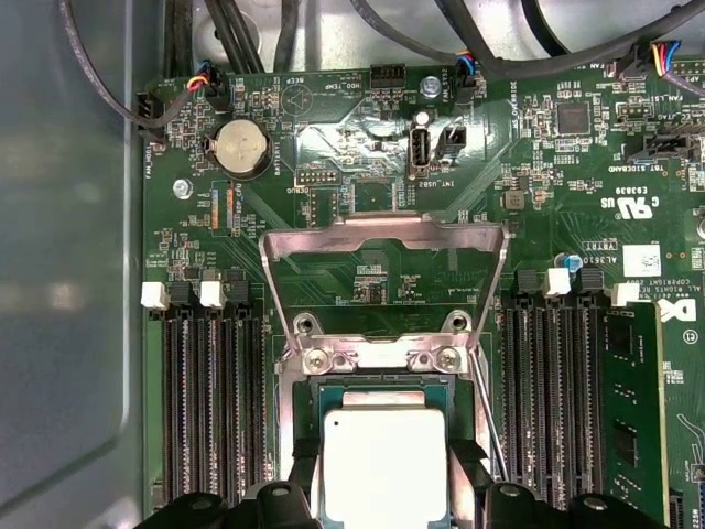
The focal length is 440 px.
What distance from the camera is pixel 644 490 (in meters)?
0.128

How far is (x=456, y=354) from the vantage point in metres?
0.153

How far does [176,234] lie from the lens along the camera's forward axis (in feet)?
0.543

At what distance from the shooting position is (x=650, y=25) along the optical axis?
0.148 meters

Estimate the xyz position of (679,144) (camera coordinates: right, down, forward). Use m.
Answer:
(0.114, -0.044, 0.150)

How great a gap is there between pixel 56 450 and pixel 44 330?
0.114 feet

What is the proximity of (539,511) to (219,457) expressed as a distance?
0.367 ft

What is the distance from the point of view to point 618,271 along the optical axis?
156mm

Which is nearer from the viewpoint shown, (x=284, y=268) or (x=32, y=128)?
(x=32, y=128)

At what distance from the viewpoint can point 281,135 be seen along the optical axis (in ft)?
0.541

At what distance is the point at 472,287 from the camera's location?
0.159 m

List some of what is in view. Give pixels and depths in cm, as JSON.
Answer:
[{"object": "thin locking lever", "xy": [486, 414], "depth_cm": 14.4}, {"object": "cpu cover", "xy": [384, 231], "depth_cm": 10.2}]

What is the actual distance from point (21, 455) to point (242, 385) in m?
0.066

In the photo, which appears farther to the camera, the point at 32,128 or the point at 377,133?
the point at 377,133

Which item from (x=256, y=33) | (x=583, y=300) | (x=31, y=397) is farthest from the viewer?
(x=256, y=33)

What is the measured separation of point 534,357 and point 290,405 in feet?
0.293

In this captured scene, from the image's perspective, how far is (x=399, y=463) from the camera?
0.146 meters

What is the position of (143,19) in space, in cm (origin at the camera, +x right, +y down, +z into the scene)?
(-8.3, -10.0, 17.1)
